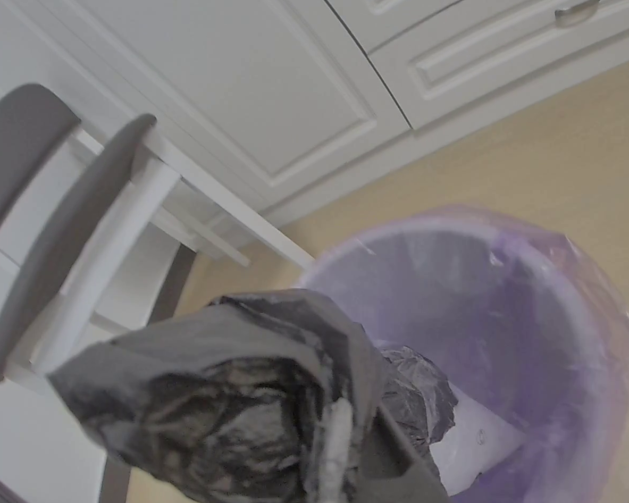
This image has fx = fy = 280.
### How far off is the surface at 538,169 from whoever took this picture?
0.368 m

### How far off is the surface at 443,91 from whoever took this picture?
0.433 m

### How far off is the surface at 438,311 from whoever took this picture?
0.208 m

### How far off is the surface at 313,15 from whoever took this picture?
0.354 m

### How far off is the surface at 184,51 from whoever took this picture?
0.409 m

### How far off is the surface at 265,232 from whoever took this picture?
0.429 m

